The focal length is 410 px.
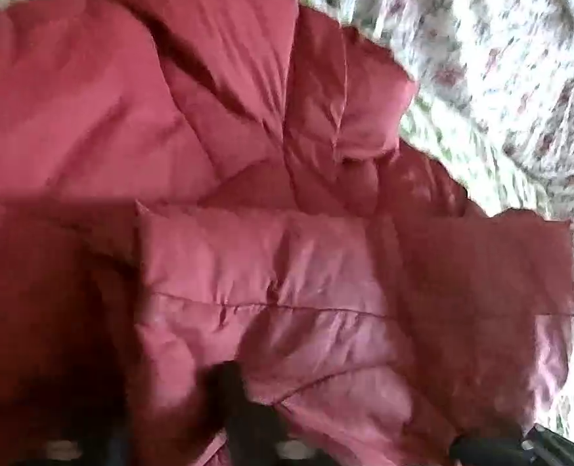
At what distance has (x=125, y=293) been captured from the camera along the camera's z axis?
0.356 feet

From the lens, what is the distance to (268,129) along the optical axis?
22.2 cm

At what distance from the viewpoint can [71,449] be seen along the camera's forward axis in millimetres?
66

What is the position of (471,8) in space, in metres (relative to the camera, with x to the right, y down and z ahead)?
(0.242, -0.268, 0.401)

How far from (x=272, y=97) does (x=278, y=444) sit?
194mm

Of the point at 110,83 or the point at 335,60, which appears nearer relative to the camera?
the point at 110,83

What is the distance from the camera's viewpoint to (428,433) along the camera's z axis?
0.16m

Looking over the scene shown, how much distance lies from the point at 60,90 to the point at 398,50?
15.70 inches

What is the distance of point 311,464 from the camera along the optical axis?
73mm

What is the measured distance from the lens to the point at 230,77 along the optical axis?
7.98 inches

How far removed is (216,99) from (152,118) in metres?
0.06

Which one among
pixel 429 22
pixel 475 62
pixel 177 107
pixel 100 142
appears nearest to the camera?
pixel 100 142

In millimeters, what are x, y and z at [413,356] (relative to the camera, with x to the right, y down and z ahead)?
(59, 52, 168)

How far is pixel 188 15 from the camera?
18.7 cm

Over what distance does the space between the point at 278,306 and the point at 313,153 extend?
13.2 cm

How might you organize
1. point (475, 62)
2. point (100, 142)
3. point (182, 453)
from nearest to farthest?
1. point (182, 453)
2. point (100, 142)
3. point (475, 62)

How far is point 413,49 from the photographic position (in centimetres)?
43.9

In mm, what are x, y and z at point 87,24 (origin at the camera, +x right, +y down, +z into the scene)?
(-78, -92, 140)

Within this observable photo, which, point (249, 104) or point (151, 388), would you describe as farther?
point (249, 104)

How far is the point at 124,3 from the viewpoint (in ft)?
0.60

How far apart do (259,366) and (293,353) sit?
14mm

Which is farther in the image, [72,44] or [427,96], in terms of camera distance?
[427,96]

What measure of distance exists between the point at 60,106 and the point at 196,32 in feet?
0.33
